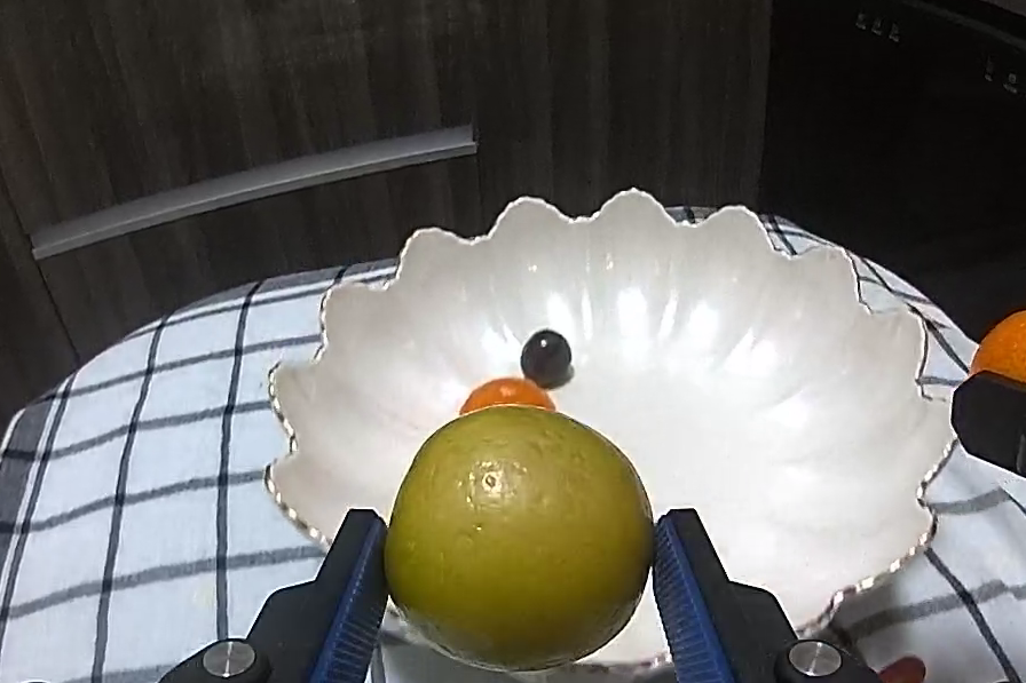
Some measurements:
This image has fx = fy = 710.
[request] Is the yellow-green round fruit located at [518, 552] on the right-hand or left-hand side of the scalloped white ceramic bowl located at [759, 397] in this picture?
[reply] Left.
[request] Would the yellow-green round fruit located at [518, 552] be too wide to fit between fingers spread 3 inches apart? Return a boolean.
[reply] False
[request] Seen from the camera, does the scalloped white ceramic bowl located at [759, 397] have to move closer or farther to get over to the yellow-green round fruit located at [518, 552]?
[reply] Closer.
